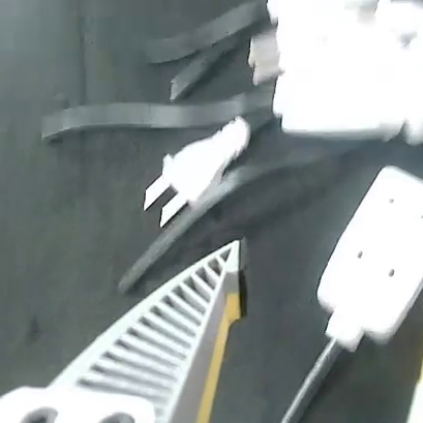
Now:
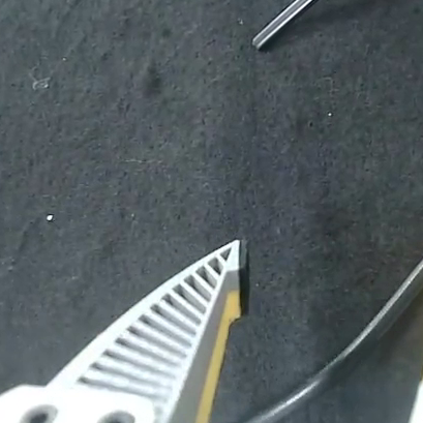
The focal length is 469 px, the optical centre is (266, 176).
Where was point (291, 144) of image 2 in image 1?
hidden
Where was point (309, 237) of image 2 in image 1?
out of view
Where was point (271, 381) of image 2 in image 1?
out of view
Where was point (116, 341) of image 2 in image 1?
on the gripper
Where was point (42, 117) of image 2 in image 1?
out of view
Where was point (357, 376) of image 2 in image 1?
out of view
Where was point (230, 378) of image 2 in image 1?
out of view
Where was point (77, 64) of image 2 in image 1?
out of view
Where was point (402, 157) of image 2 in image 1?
[246, 377]
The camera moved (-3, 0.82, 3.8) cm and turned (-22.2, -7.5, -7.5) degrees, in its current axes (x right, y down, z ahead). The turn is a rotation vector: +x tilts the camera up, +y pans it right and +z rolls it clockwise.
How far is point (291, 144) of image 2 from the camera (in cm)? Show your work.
In image 1: hidden, so can't triangulate
Depth by eye ≈ 15.3 cm
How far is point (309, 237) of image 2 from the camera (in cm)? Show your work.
In image 1: out of view, so can't triangulate
Depth by eye ≈ 14.7 cm
